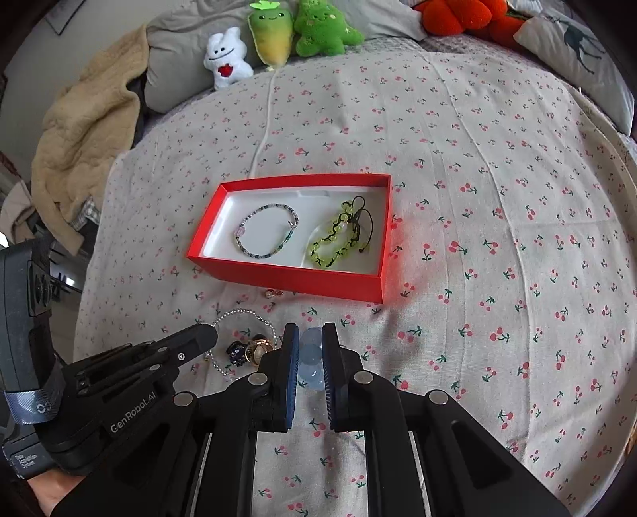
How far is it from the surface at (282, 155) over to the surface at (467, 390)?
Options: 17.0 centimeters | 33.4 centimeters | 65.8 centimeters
33.4 centimeters

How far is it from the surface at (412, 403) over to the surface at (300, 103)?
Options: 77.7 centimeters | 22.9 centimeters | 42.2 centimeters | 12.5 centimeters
42.2 centimeters

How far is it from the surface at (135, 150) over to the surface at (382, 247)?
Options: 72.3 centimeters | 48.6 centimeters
72.3 centimeters

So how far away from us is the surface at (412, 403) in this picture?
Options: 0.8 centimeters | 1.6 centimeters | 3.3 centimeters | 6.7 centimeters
6.7 centimeters

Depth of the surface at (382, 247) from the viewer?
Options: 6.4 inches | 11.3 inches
6.4 inches

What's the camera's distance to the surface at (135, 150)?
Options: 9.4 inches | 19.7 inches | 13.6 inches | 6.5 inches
19.7 inches

